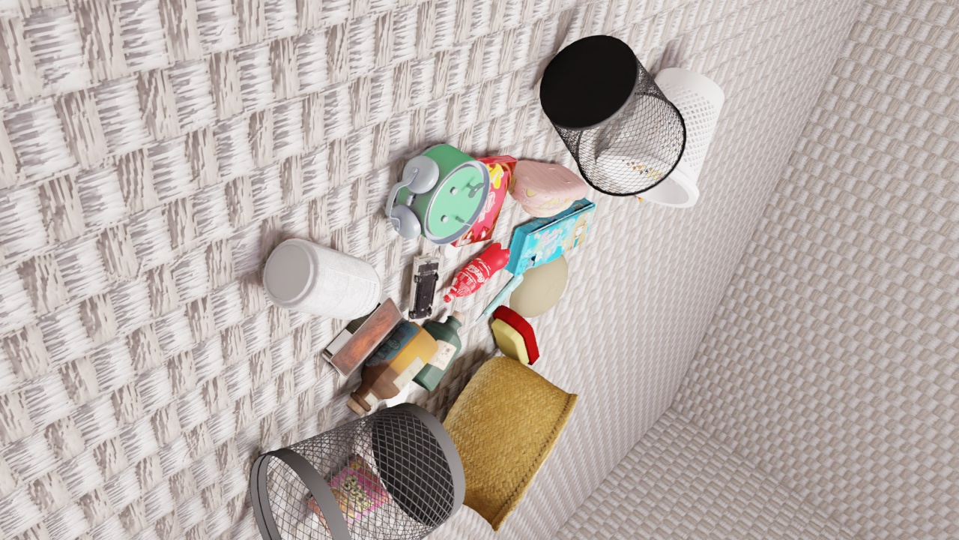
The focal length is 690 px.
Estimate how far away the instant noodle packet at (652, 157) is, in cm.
145.5
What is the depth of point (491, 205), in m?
0.988
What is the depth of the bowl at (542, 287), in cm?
135.4
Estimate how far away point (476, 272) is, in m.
1.091
